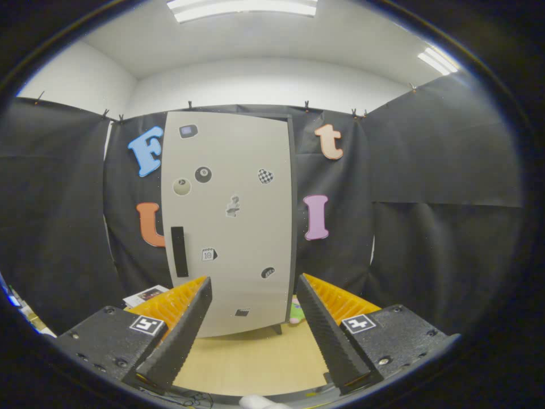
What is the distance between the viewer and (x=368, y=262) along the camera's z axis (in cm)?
108.7

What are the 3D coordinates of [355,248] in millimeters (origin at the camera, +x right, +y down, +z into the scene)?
(554, 326, 1088)

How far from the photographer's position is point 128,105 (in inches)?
37.30

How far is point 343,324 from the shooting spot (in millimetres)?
69

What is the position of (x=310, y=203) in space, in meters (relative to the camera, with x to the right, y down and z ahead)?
(0.225, -0.010, 1.073)

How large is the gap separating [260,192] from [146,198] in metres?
0.877

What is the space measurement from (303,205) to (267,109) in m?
0.753

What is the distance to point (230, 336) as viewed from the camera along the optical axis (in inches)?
23.71

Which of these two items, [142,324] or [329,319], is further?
[329,319]

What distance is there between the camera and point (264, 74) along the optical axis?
1.100 m

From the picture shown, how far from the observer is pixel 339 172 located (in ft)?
3.532

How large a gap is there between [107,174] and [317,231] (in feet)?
4.655

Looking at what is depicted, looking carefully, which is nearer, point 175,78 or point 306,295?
point 306,295

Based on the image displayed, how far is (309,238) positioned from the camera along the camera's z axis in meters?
1.066

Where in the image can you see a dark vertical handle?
(180, 251)

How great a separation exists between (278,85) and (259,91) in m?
0.171

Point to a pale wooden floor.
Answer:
(249,358)

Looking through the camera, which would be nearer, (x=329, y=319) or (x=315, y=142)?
(x=329, y=319)

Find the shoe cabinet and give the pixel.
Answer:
[231,226]

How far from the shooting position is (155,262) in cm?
89.5
